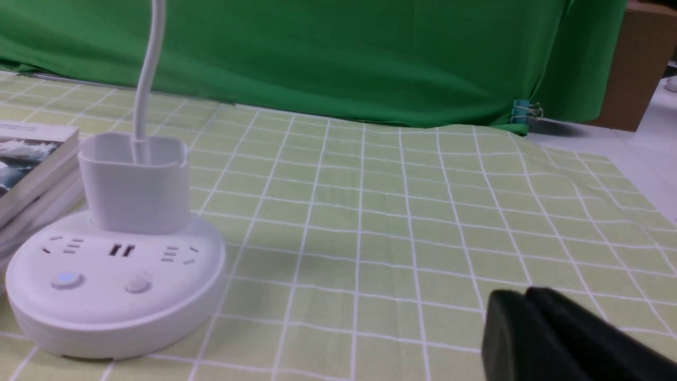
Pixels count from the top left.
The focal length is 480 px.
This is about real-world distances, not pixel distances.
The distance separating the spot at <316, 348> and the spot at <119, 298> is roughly 10.8 centimetres.
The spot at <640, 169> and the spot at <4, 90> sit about 69.0 centimetres from each other.
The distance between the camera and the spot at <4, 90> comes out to 51.8 centimetres.
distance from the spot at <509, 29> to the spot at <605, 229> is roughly 23.6 centimetres
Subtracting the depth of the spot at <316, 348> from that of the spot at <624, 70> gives 29.8 centimetres.
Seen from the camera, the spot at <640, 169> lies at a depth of 51.8 centimetres.
